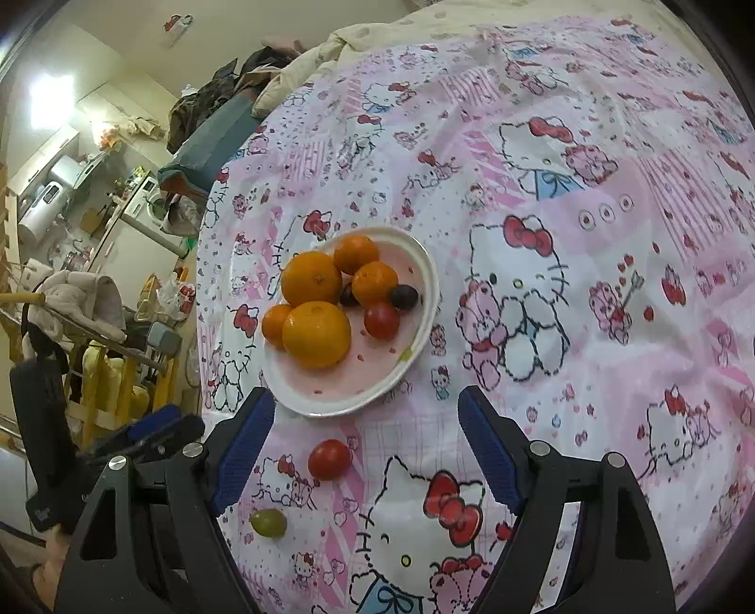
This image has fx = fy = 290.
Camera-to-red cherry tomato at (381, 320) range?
23.9 cm
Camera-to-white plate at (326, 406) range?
22.6 cm
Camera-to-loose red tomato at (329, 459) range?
21.0 cm
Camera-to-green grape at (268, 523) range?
20.0 cm
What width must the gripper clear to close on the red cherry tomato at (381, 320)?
3.1 cm
